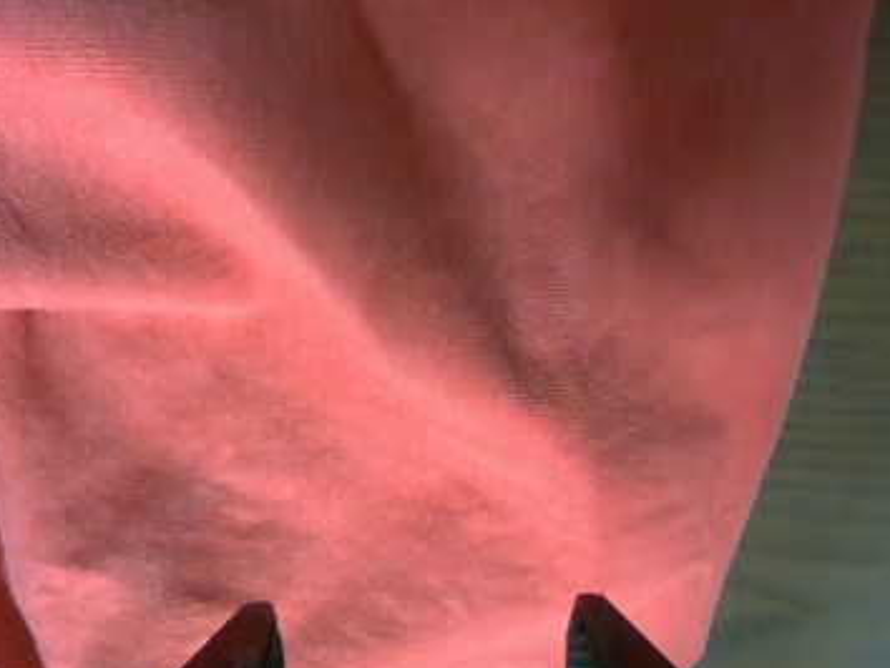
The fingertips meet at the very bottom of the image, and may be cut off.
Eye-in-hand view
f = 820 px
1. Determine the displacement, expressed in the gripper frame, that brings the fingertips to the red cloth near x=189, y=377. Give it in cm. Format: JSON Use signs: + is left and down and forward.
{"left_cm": 4.3, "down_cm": -0.7, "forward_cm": 6.4}
